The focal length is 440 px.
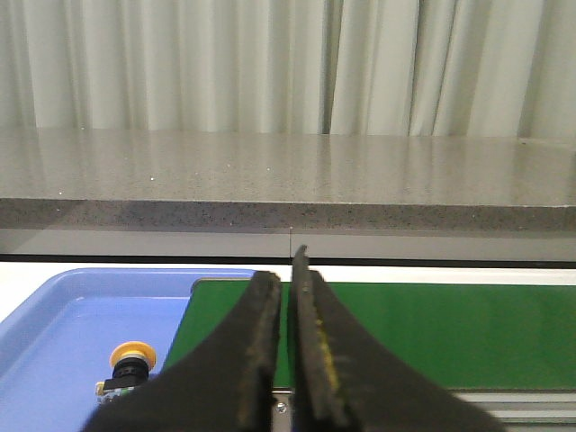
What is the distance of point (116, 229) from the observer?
2.030 feet

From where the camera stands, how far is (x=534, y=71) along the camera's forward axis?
118.4 centimetres

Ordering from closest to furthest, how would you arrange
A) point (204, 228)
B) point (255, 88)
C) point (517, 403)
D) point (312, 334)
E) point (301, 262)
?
point (312, 334) < point (301, 262) < point (517, 403) < point (204, 228) < point (255, 88)

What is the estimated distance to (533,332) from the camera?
0.367 m

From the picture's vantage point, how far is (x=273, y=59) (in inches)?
44.81

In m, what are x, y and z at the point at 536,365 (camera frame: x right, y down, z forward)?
(0.181, 0.124, 0.325)

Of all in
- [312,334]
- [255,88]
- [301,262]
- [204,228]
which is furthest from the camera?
[255,88]

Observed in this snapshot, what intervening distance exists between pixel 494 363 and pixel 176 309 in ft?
1.110

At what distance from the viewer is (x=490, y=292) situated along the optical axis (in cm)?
42.8

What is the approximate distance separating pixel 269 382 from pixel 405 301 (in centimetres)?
35.6

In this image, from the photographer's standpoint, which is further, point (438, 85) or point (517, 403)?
point (438, 85)

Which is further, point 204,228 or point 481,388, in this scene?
point 204,228

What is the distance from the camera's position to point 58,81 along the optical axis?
116.3 cm

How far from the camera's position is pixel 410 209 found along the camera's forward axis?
609mm

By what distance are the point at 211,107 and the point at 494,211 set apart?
799 mm

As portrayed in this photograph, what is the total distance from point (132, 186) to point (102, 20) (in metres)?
0.646

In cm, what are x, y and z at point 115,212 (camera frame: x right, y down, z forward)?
(-23.8, 2.3, 61.0)

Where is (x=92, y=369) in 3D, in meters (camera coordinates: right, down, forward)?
(-0.184, 0.163, 0.417)

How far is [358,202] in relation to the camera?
0.612 m

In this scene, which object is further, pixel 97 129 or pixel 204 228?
pixel 97 129

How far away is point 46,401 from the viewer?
0.377 metres

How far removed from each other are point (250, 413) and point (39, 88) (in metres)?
1.315

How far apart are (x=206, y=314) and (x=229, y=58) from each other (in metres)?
0.902
